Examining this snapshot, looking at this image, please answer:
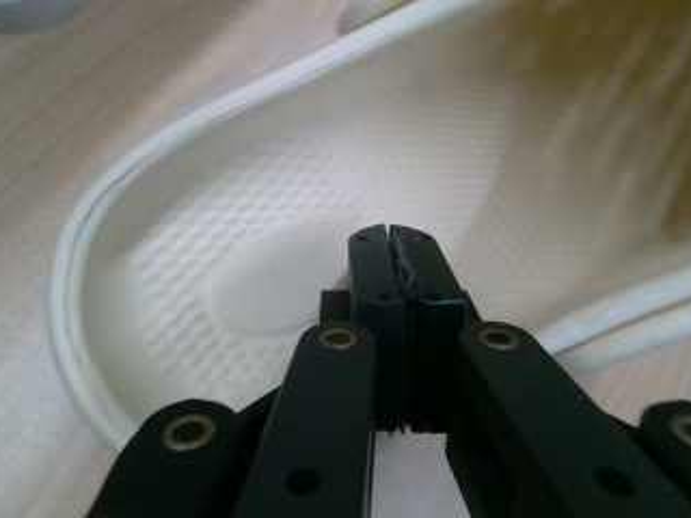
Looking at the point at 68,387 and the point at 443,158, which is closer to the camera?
the point at 68,387

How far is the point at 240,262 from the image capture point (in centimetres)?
12.6

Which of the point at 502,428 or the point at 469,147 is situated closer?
the point at 502,428

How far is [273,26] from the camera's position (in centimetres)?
15.7

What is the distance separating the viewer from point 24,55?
5.36 inches

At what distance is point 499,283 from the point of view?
0.15m

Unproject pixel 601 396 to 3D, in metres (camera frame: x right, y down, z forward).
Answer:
(0.084, 0.045, 0.154)

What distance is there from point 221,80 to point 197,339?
0.273 feet

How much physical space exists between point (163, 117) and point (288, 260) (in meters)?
0.06

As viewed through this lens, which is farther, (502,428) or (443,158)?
(443,158)

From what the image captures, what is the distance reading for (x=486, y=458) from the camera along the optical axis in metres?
0.07

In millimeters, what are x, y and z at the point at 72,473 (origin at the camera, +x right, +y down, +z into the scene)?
(-69, 54, 117)

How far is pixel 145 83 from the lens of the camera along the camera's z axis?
0.468 feet

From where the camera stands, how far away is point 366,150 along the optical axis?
5.81 inches

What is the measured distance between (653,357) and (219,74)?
17.6 cm

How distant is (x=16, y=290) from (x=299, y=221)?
3.05 inches

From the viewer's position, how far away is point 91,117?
13.7 centimetres
